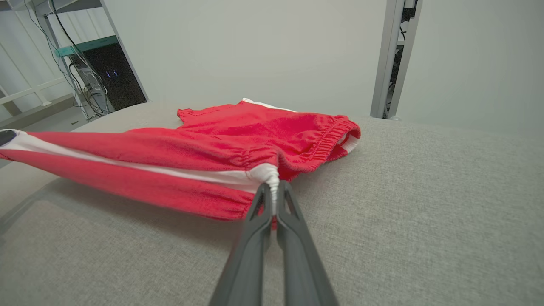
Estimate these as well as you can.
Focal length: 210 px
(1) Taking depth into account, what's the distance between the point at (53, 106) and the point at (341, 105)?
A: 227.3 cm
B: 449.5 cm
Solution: A: 227.3 cm
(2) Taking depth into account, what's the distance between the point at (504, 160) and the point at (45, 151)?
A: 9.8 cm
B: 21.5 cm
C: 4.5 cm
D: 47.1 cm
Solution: D: 47.1 cm
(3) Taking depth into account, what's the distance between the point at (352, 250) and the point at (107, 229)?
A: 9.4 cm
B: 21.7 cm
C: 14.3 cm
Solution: B: 21.7 cm
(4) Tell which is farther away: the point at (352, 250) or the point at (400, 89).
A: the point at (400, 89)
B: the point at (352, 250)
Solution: A: the point at (400, 89)
